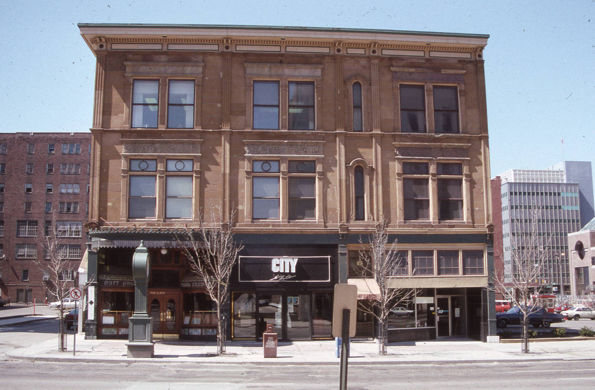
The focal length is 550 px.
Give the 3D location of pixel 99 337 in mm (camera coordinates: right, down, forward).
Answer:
(-9620, 6907, 26547)

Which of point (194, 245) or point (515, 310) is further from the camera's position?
point (515, 310)

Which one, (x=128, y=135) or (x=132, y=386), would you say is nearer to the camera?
(x=132, y=386)

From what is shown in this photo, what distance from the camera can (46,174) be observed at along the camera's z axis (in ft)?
258

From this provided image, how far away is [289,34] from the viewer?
92.1ft

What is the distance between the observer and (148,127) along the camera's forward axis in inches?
1091

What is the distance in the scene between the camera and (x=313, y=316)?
27.1 meters

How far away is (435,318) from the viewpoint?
2870 cm

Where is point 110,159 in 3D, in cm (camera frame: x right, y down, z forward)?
(-932, -174, 2716)

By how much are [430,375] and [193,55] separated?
62.6ft

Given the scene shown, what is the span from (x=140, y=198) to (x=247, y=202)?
210 inches

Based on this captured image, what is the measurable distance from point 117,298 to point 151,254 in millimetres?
2676

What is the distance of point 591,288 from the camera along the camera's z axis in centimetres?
7794

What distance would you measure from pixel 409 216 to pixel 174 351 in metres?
13.3

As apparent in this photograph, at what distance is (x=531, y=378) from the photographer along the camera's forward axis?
17500mm

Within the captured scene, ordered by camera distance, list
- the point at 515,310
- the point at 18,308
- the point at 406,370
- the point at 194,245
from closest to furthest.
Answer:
1. the point at 406,370
2. the point at 194,245
3. the point at 515,310
4. the point at 18,308

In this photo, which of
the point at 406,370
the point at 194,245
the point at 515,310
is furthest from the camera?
the point at 515,310

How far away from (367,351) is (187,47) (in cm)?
1736

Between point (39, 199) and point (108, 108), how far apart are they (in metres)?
57.5

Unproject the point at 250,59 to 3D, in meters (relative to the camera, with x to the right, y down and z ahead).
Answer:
(-2.43, -7.03, 28.30)

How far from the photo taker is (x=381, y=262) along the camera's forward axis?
25.5 m

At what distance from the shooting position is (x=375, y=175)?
2798cm
